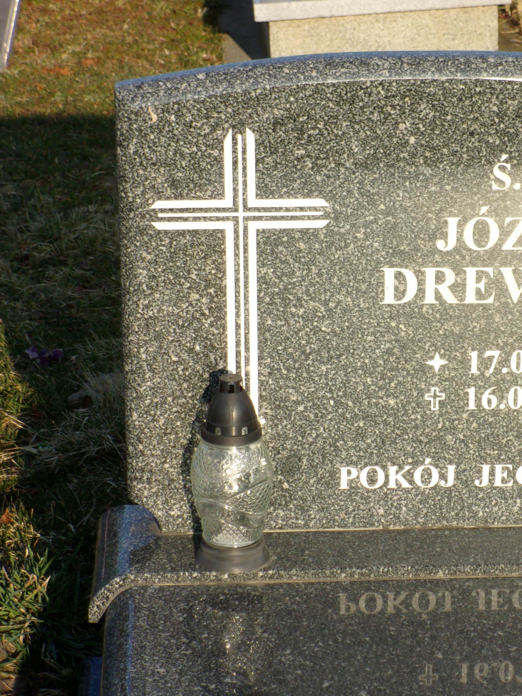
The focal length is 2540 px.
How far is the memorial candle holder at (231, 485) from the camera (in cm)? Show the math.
Opposite edges: (231, 373), (231, 573)
Real size ≈ 24.7 cm
Apparent size = 573 - 373 = 200 px
Distance = focal length · real size / apparent size = 2540 · 24.7 / 200 = 313.7 cm
